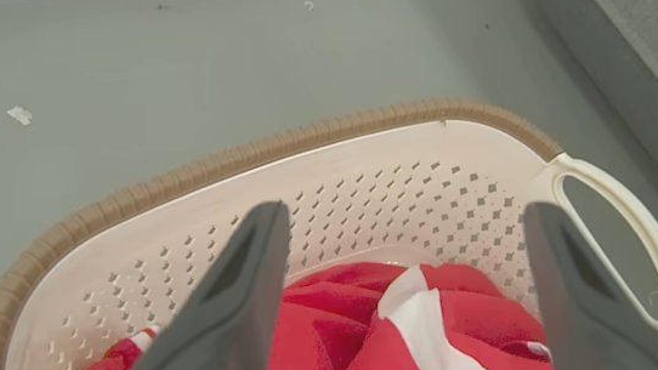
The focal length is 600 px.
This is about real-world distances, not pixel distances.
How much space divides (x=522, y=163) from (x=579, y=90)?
27.1cm

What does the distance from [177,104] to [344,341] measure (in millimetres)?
218

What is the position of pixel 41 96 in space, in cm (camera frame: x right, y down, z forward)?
(-19.1, -6.0, 42.2)

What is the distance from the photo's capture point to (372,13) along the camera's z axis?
0.53 meters

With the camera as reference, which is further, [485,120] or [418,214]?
[418,214]

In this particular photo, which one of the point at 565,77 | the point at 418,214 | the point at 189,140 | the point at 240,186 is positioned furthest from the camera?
the point at 565,77

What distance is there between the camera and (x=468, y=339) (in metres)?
0.28

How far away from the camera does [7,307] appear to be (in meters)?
0.23

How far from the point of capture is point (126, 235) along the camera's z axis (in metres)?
0.26

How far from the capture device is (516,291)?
1.161ft

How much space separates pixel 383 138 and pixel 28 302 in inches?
6.50

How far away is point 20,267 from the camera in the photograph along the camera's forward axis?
23.2cm

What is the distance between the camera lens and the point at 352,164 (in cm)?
30.8

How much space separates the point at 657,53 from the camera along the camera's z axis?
1.354ft

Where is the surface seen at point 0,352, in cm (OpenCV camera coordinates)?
(-11.3, 5.8, 22.5)

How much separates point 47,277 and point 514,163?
227mm

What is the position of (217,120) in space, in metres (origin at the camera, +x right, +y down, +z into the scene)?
(-0.079, -0.047, 0.443)

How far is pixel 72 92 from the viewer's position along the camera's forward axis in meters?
0.43

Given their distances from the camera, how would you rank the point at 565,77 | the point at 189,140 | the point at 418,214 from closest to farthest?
the point at 418,214
the point at 189,140
the point at 565,77

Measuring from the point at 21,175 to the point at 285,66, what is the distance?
19.7cm

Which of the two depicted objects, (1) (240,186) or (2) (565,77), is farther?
(2) (565,77)

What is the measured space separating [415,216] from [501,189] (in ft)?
0.20

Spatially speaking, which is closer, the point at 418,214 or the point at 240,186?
the point at 240,186
